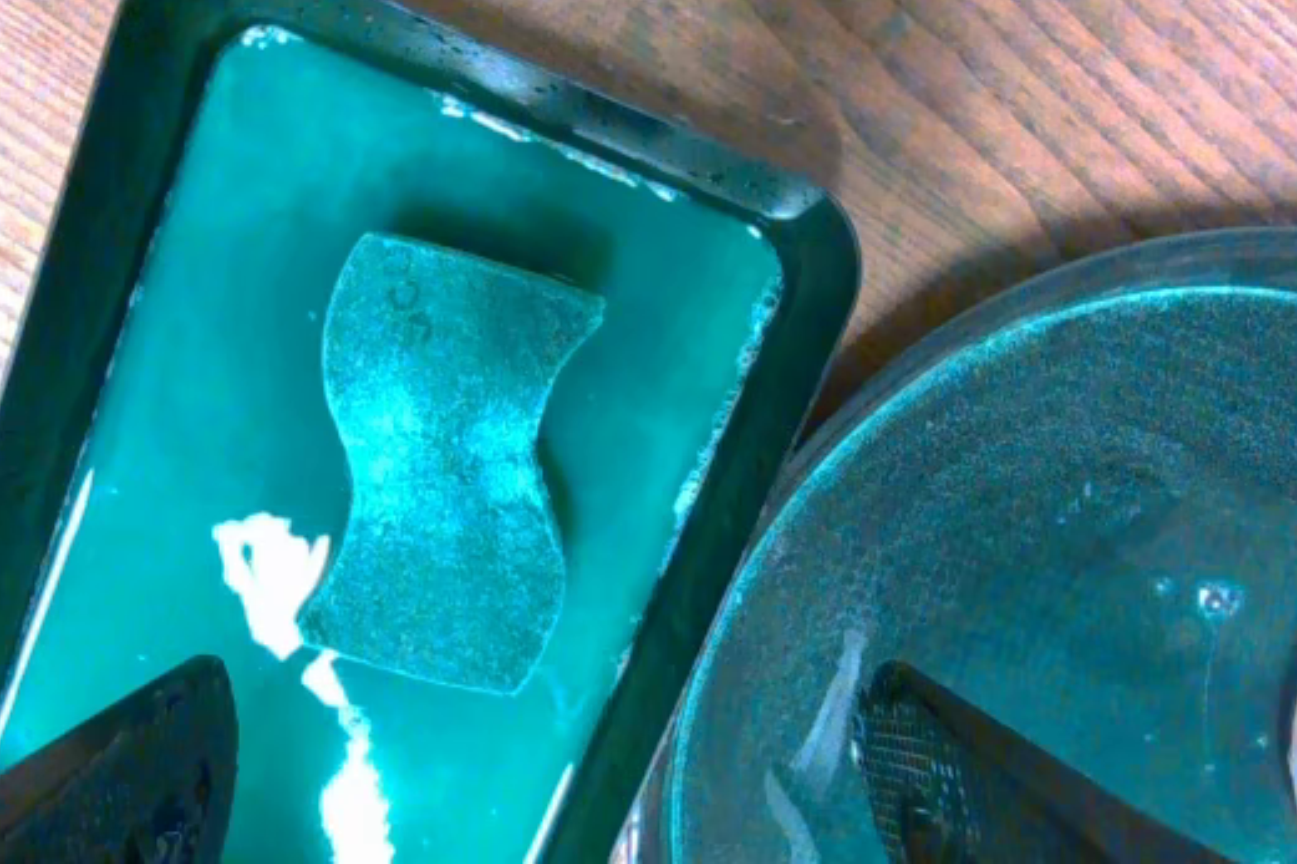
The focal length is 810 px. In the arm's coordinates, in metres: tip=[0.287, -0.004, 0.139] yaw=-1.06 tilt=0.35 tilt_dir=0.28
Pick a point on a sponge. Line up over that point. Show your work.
Sponge: at (456, 329)
Going straight down, the gripper lands at: (506, 486)
Gap right in the image ~ -0.014 m
Gap up in the image ~ 0.043 m
Image right, in the arm's axes = (cos(yaw), sin(yaw)) = (cos(-1.06), sin(-1.06)) = (0.489, -0.872)
Image up, in the arm's axes = (-sin(yaw), cos(yaw)) = (0.872, 0.489)
Move = gap right * image right + gap up * image up = -0.014 * (0.489, -0.872) + 0.043 * (0.872, 0.489) = (0.031, 0.033) m
Goal = tip + move = (0.287, -0.004) + (0.031, 0.033) = (0.318, 0.029) m
Distance to move = sqrt(0.031**2 + 0.033**2) = 0.045 m
Lined up before moving (within 0.02 m)? 0.045 >= 0.02, so no
